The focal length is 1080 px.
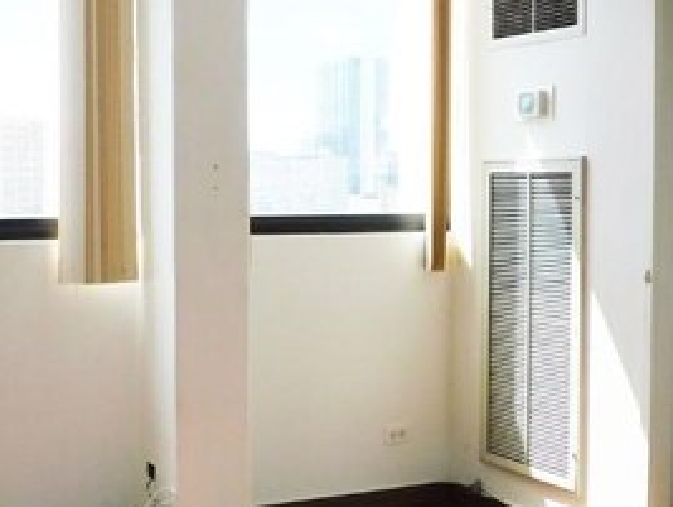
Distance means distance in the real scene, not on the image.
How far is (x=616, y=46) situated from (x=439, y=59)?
1043 mm

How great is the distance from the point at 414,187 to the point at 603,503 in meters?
1.66

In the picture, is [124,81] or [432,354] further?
[432,354]

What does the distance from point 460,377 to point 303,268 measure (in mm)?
921

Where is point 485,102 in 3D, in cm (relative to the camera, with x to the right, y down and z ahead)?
(65, -66, 467)

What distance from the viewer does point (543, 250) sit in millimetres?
4352

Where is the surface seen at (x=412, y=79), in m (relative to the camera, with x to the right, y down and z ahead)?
(0.35, -0.79, 4.87)

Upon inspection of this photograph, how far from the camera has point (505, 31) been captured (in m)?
4.52

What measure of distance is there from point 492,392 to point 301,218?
1136mm

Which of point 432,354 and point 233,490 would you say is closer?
point 233,490

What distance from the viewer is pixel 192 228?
3989 mm

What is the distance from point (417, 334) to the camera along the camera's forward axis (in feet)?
16.1

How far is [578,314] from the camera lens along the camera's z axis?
4144 mm

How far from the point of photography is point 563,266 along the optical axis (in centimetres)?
424

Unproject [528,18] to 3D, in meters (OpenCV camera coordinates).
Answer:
(0.79, -0.96, 4.38)

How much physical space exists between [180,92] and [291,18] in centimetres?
89

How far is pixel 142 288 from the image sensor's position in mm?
4267

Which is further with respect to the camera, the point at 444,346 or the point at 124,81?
the point at 444,346

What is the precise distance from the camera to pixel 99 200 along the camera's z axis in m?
4.09

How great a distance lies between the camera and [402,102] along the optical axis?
4.89 metres

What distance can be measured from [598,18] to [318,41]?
1.26 metres
